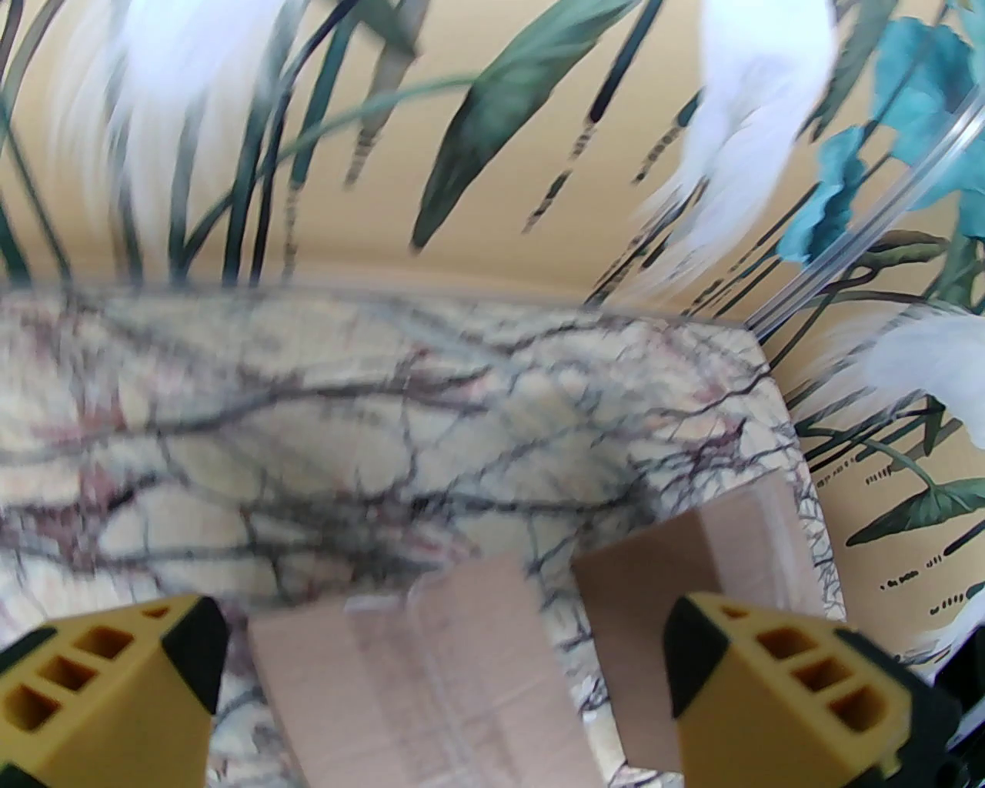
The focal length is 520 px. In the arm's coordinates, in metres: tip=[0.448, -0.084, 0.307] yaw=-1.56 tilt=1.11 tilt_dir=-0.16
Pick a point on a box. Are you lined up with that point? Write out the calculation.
Box: pixel (435, 685)
Where the gripper would land if it went straight down: (332, 652)
Error right in the image ≈ 0.044 m
Error up in the image ≈ -0.013 m
Image right, in the arm's axes = (cos(yaw), sin(yaw)) = (cos(-1.56), sin(-1.56)) = (0.011, -1.000)
Image up, in the arm's axes = (-sin(yaw), cos(yaw)) = (1.000, 0.011)
Move = error right * image right + error up * image up = 0.044 * (0.011, -1.000) + (-0.013) * (1.000, 0.011) = (-0.013, -0.044) m
Target = tip + move = (0.448, -0.084) + (-0.013, -0.044) = (0.435, -0.128) m
Length of the move = sqrt((-0.013)^2 + (-0.044)^2) = 0.046 m
Lined up (within 0.02 m)? 0.046 >= 0.02, so no
